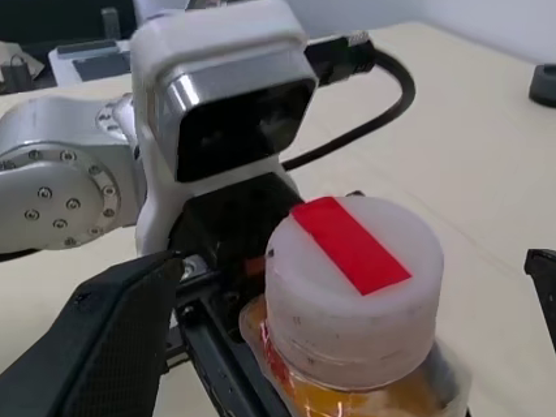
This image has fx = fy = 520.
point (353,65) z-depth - 6.6 inches
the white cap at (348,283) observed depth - 4.2 inches
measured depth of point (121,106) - 9.2 inches
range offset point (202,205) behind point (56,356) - 4.1 inches
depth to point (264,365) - 5.1 inches
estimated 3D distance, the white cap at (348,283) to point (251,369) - 1.7 inches
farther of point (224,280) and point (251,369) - point (224,280)
